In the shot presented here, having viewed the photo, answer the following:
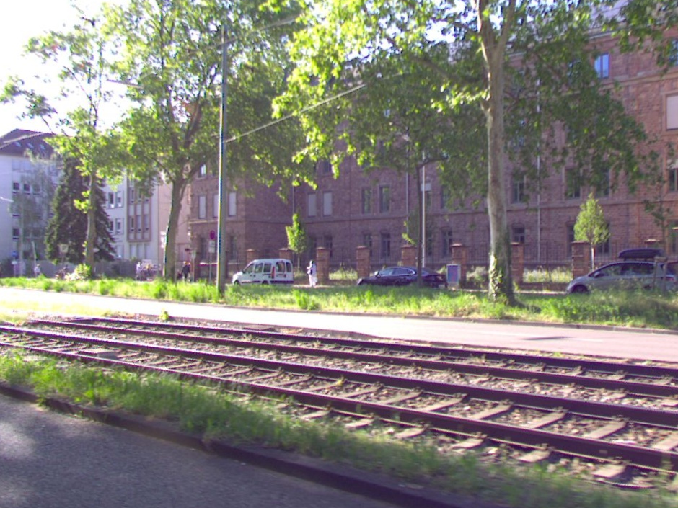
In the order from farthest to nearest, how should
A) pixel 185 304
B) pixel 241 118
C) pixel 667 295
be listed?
pixel 241 118 → pixel 185 304 → pixel 667 295

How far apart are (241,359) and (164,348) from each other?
264cm

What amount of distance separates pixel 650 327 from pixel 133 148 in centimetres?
3004

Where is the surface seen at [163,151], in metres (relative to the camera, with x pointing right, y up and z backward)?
(-9.95, 5.67, -41.98)

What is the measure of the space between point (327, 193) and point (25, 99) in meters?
25.3

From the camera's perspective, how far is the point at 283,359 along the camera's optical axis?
12.5 m

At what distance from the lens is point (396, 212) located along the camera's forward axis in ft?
193

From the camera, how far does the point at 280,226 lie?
219ft

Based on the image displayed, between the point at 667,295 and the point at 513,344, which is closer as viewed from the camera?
the point at 513,344

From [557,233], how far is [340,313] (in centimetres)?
2786

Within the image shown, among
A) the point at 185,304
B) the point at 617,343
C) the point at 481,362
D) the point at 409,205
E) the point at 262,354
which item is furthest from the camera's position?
the point at 409,205

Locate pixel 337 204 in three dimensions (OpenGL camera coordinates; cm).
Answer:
(-10, 427, -6371)

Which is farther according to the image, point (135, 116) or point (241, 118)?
point (135, 116)

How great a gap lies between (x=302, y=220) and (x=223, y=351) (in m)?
53.5

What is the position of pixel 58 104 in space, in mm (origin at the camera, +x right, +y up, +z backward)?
(-19689, 10269, -52527)

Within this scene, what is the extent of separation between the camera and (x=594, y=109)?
851 inches

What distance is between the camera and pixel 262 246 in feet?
214

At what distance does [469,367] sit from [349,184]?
5319 centimetres

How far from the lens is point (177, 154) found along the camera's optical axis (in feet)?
146

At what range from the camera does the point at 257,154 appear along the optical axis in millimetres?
40736

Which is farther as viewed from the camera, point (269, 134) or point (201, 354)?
point (269, 134)

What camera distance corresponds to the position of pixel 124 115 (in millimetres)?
54252

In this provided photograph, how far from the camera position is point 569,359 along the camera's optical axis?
1051 cm
